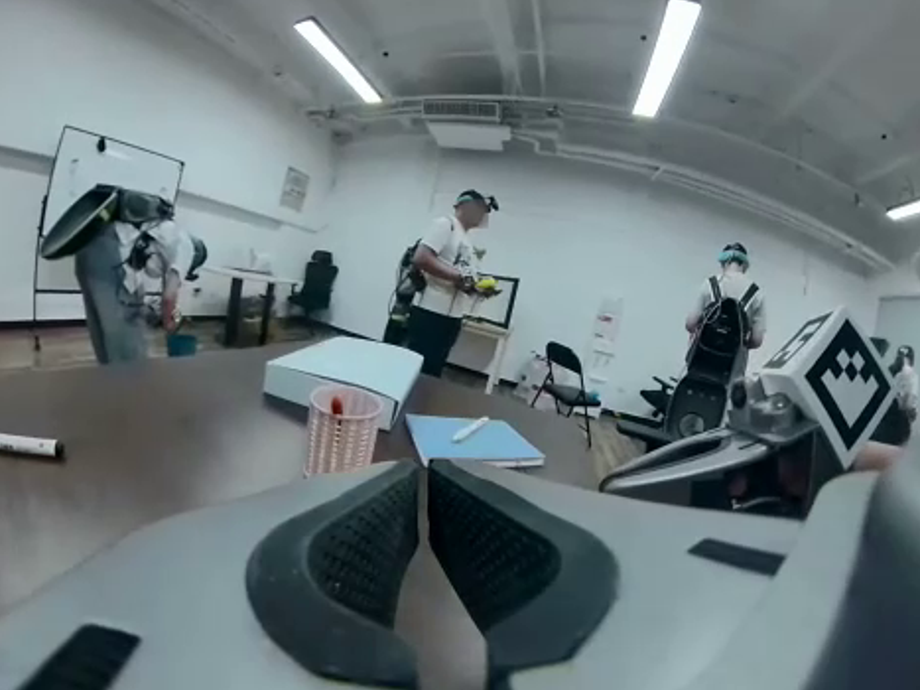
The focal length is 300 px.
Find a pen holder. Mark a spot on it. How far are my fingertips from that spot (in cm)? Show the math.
Where the fingertips would meet: at (442, 452), depth ≈ 11.0 cm
Pen holder: at (343, 432), depth ≈ 29.7 cm
Forward = object depth - fingertip depth = 29.7 - 11.0 = 18.7 cm
Right of the fingertips ≈ -9.1 cm
Down from the fingertips ≈ 7.1 cm
Straight-line distance = sqrt(forward^2 + right^2 + down^2) = sqrt(18.7^2 + (-9.1)^2 + 7.1^2) = 22.0 cm
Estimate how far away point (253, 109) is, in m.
2.841
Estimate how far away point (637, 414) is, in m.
2.860
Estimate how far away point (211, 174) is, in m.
2.664
